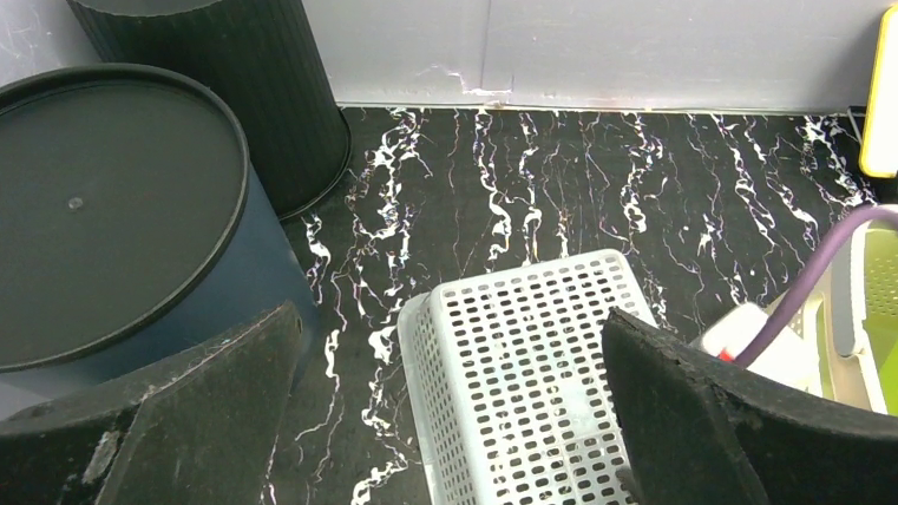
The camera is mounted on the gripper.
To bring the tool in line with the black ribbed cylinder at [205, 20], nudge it left.
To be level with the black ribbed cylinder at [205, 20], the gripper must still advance 31.9 centimeters.
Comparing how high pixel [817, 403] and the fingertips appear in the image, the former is lower.
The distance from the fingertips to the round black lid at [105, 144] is 33.1 centimeters.
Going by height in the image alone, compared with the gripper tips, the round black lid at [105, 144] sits higher.
